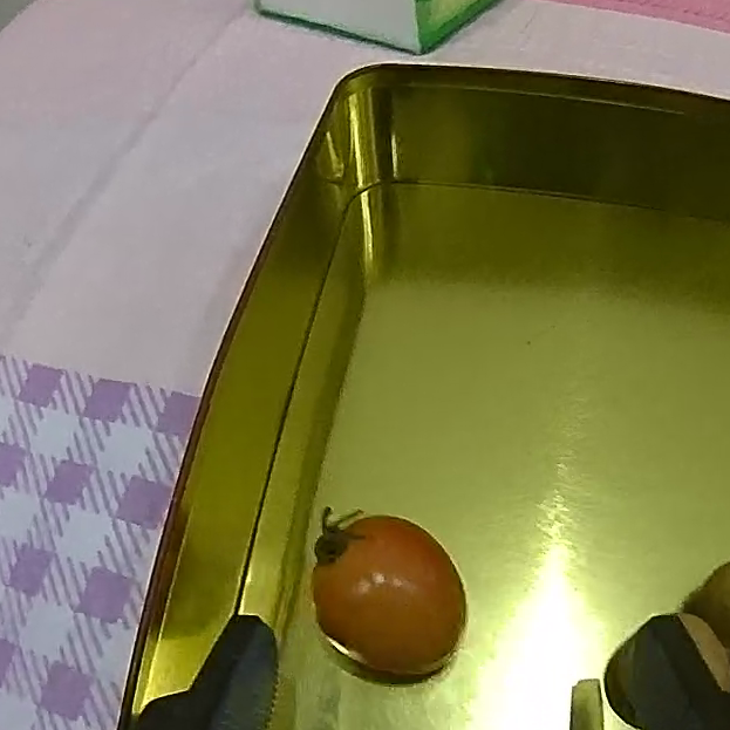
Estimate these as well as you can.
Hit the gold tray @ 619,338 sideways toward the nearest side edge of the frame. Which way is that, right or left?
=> Right
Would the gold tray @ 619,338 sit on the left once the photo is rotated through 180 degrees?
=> Yes
